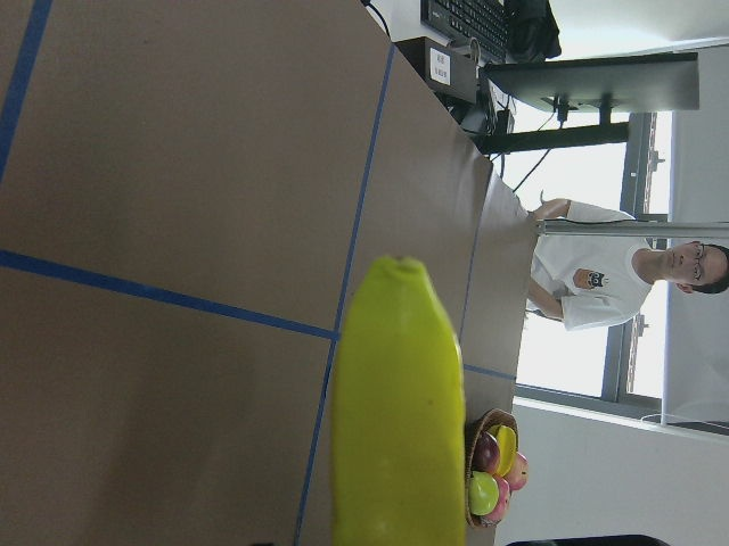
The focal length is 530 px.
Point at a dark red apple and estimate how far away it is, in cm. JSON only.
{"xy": [486, 455], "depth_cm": 98.4}
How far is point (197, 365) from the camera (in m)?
0.472
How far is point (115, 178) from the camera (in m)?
0.394
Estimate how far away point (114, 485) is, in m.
0.412
